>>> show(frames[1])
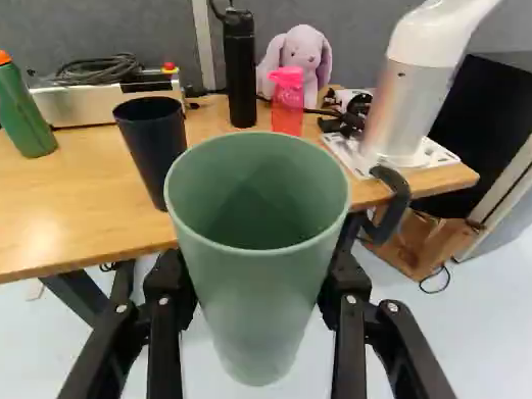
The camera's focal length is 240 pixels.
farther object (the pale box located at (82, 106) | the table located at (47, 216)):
the pale box
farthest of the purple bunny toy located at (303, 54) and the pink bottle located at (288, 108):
the purple bunny toy
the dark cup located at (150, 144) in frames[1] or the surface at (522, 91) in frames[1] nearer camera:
the dark cup located at (150, 144) in frames[1]
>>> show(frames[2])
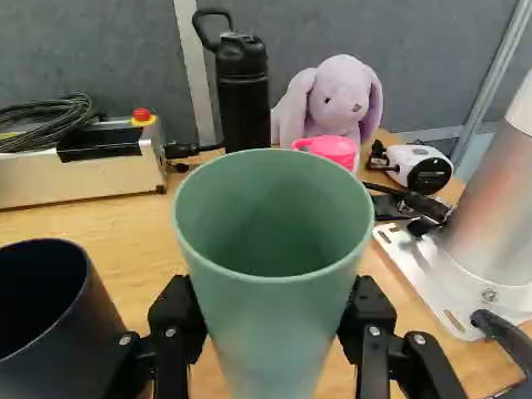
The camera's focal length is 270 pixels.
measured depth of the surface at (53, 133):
41.8 cm
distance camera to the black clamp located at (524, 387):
23.5 cm
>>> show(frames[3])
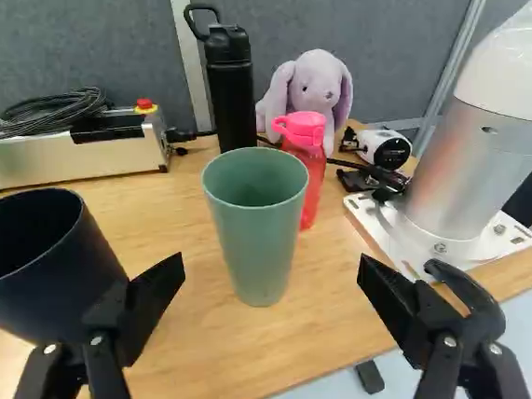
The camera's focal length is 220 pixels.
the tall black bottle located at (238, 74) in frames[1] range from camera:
55.3 cm
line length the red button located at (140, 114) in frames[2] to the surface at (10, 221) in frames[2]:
27.6 cm
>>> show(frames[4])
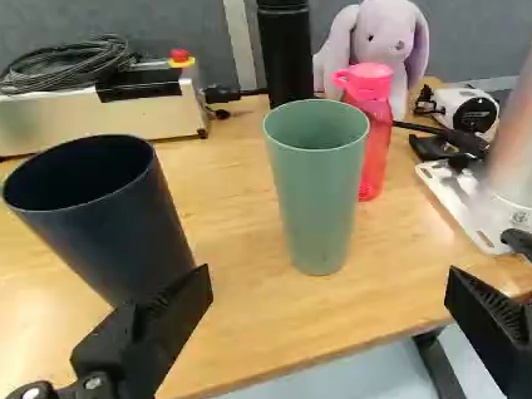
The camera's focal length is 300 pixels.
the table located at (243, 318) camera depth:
30.4 cm
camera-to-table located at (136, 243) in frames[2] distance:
39.9 cm
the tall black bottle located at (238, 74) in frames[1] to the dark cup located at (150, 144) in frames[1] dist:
33.5 cm
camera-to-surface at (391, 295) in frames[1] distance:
105.9 cm
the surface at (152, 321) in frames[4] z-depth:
14.1 cm
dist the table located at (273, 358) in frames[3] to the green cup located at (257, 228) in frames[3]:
15.4 cm
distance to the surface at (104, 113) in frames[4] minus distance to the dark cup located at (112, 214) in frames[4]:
33.3 cm
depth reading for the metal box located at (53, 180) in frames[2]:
43.9 cm
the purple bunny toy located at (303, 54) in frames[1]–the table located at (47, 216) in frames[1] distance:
65.8 cm
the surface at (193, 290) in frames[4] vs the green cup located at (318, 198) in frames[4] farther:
the green cup located at (318, 198) in frames[4]
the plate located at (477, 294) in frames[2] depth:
30.6 cm
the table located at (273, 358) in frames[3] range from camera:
22.1 cm
